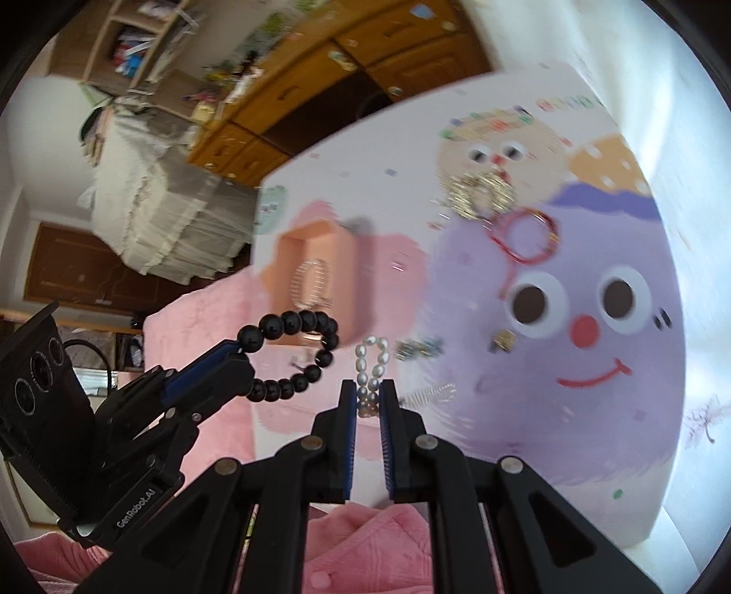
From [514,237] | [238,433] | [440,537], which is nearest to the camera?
[440,537]

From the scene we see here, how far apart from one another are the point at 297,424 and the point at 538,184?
47.5 cm

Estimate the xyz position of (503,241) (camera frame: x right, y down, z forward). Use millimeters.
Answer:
(147, -78, 269)

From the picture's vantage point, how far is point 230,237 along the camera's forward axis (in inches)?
60.36

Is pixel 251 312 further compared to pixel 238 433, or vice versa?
pixel 238 433

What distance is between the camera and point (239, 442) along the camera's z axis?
74.7cm

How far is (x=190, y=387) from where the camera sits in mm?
114

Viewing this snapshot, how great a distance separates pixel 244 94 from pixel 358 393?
1.02 meters

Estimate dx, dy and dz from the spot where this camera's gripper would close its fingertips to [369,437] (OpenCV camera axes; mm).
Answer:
(2, 121, 209)

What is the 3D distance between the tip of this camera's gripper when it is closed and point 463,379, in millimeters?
185

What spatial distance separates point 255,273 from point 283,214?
0.13m

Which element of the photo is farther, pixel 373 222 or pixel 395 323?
pixel 373 222

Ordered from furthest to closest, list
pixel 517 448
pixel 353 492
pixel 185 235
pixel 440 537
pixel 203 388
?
pixel 185 235, pixel 353 492, pixel 517 448, pixel 203 388, pixel 440 537

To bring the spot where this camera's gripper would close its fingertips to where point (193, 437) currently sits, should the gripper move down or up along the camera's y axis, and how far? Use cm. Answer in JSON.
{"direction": "down", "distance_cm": 2.3}

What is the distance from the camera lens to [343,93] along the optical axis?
0.73 meters

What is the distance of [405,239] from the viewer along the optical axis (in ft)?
1.11

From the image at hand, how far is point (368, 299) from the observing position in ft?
1.19

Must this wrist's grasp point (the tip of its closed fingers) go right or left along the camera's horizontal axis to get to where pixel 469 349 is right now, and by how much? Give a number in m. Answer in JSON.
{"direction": "right", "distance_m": 0.107}

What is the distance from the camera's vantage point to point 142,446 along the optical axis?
8.7 cm

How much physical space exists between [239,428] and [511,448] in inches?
30.39

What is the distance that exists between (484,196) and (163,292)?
363.5 cm

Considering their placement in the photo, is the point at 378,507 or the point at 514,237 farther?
the point at 378,507

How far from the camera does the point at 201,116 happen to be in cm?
79.5

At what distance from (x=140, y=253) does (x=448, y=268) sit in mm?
2220

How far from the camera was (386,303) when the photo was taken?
1.133 ft

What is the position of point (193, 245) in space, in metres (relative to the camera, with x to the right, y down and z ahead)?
(-1.090, -0.436, 1.480)

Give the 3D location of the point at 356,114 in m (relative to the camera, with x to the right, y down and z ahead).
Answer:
(-0.048, -0.929, 1.055)
